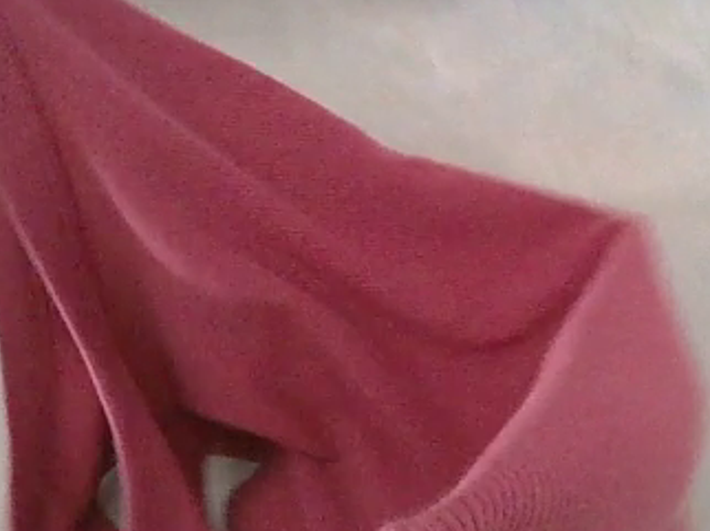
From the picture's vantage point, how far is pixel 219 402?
0.285 metres

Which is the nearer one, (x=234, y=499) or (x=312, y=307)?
(x=312, y=307)

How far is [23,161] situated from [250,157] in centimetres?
6.6

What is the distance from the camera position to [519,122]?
413mm

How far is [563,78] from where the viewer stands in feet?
1.390

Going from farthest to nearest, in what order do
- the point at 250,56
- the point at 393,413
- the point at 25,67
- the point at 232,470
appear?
the point at 250,56, the point at 232,470, the point at 393,413, the point at 25,67

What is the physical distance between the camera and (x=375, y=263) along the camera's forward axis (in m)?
0.276

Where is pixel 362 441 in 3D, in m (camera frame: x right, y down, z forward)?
(0.003, 0.058, 0.285)

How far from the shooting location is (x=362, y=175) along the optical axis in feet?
0.891

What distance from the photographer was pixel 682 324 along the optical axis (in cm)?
33.6

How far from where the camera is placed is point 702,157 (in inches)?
14.91

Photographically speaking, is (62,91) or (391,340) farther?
(391,340)

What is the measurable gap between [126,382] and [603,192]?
21.9 centimetres

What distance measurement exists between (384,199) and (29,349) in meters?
0.124

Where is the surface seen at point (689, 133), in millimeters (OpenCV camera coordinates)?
(153, -61, 388)

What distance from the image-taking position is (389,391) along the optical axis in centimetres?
28.1

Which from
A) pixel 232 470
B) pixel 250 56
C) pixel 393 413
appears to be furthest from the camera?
pixel 250 56

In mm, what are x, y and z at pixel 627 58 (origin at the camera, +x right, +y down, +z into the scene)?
(135, -102, 421)

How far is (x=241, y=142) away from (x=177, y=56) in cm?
3.1

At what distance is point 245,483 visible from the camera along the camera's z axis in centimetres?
30.4

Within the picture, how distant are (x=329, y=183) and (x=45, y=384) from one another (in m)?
0.115

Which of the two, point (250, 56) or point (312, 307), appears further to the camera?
point (250, 56)

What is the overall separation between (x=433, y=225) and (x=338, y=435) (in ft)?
0.251
